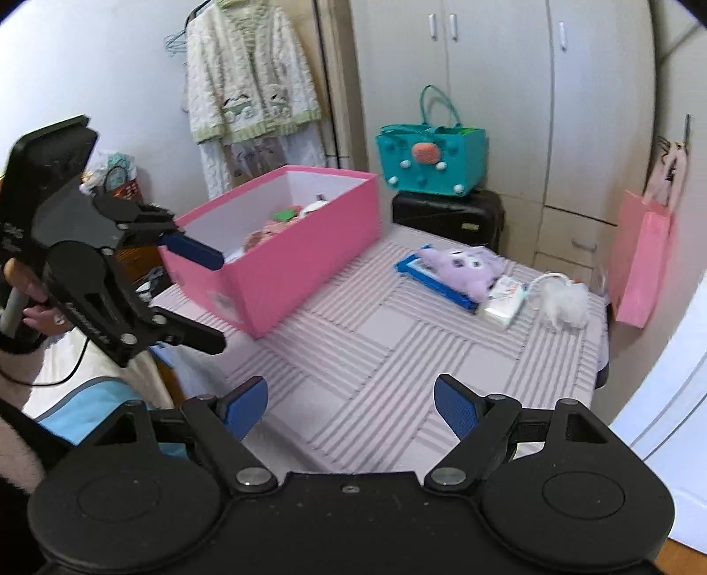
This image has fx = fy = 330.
Is the spot at pixel (237,362) less than 10 inches from the camera?
Answer:
no
The table at (398,353): less than 9.2 inches from camera?
Answer:
no
How much deeper does the spot at pixel (177,287) sit in the image than the flat pack at (424,276)?
Answer:
3.0 inches
How far away does the spot at pixel (301,124) sit from the point where this was shot?
Answer:
49.5 inches
